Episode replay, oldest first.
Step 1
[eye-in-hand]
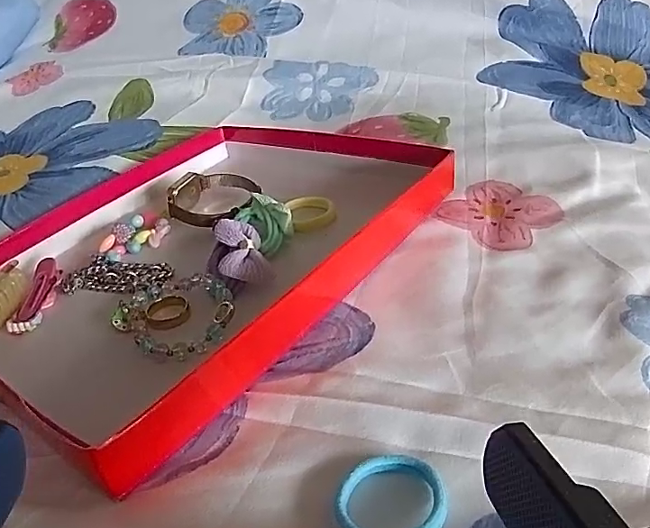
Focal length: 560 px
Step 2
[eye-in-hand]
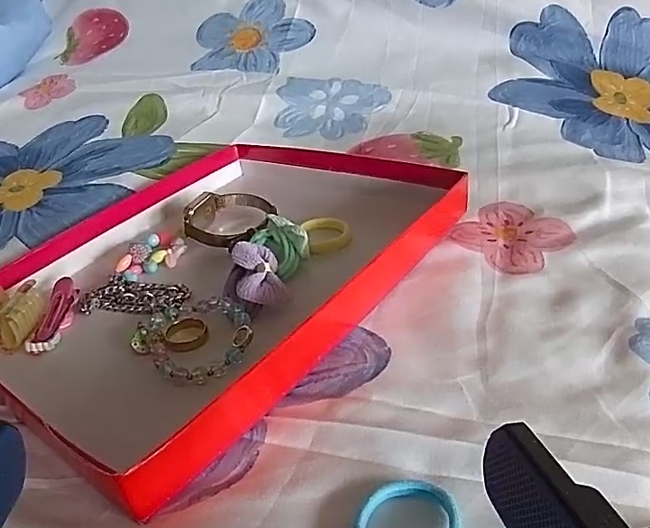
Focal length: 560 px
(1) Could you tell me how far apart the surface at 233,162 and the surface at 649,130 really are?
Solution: 40 cm.
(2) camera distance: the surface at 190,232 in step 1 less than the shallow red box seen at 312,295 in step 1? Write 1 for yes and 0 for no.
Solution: 0
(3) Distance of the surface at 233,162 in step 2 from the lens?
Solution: 47 cm.
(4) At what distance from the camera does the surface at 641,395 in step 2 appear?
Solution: 22 cm.
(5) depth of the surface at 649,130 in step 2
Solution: 47 cm.
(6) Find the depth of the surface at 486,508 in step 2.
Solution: 18 cm.
